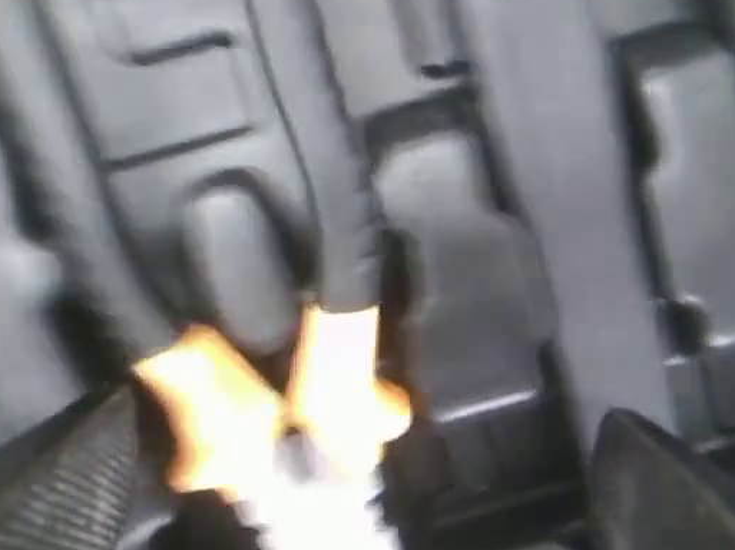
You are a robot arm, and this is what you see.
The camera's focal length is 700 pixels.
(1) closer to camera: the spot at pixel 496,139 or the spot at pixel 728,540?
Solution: The spot at pixel 728,540.
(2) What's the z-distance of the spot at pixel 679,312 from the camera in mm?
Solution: 134 millimeters.
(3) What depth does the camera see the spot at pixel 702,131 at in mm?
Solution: 126 millimeters.
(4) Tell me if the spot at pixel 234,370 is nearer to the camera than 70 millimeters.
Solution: No.
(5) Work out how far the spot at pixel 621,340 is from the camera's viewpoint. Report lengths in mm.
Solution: 133 millimeters.
